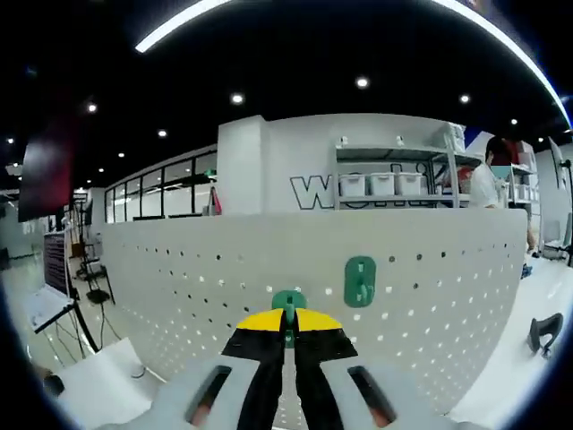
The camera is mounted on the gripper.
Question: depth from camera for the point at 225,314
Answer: Along the camera's viewing axis, the point at 225,314 is 6.8 inches out.

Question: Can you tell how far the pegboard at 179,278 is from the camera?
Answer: In camera coordinates, the pegboard at 179,278 has a depth of 7.3 inches.

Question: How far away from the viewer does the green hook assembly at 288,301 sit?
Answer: From the viewpoint of this photo, the green hook assembly at 288,301 is 5.1 inches away.

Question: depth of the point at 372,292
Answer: Relative to the camera, the point at 372,292 sits at a depth of 5.4 inches.

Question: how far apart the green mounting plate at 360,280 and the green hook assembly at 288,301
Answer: The estimated distance from the green hook assembly at 288,301 to the green mounting plate at 360,280 is 2.3 inches.

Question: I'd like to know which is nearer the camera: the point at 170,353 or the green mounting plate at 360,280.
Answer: The nearer to the camera, of the point at 170,353 and the green mounting plate at 360,280, is the green mounting plate at 360,280.

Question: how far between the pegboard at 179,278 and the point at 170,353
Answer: The actual distance between the pegboard at 179,278 and the point at 170,353 is close to 6.9 inches.

